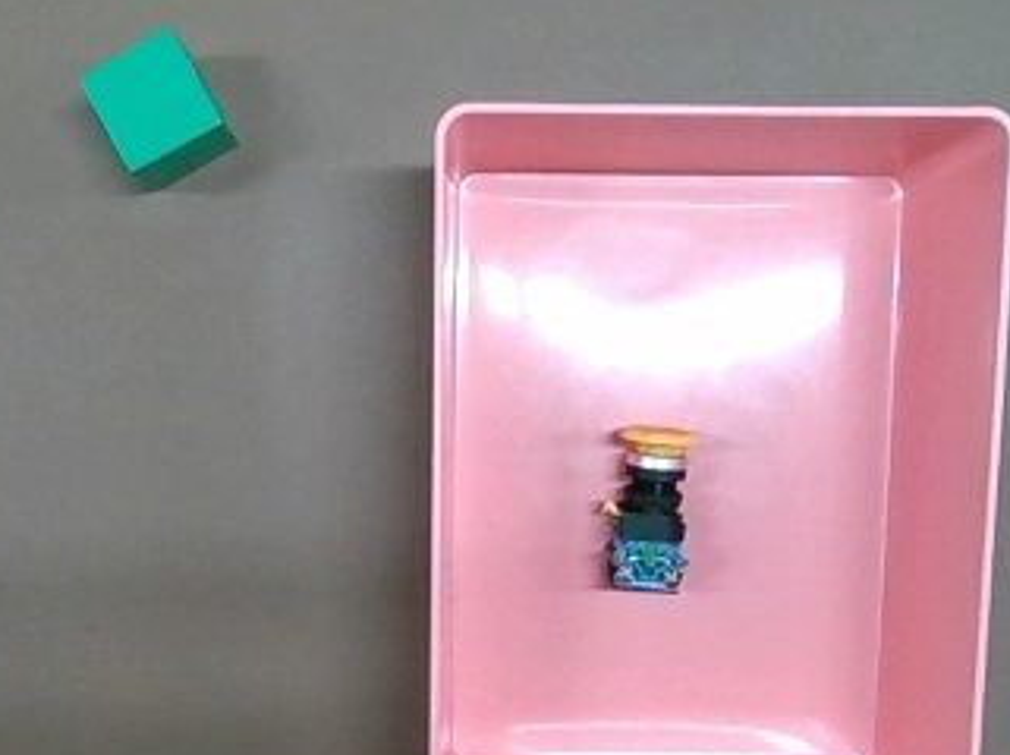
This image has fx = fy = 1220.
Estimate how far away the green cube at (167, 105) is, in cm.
55.5
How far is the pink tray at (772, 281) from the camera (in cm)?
55.7
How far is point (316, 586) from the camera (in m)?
0.62
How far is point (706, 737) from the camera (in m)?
0.63
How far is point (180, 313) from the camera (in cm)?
60.6
